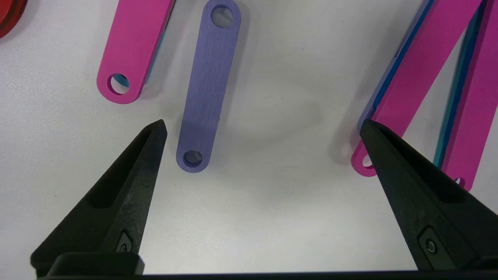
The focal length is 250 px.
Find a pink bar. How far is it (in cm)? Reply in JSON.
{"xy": [134, 47], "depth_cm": 11.2}
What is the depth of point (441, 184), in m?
0.08
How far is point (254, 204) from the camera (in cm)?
15.1
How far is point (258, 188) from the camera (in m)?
0.15
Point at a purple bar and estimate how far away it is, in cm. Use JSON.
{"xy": [209, 86], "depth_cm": 12.3}
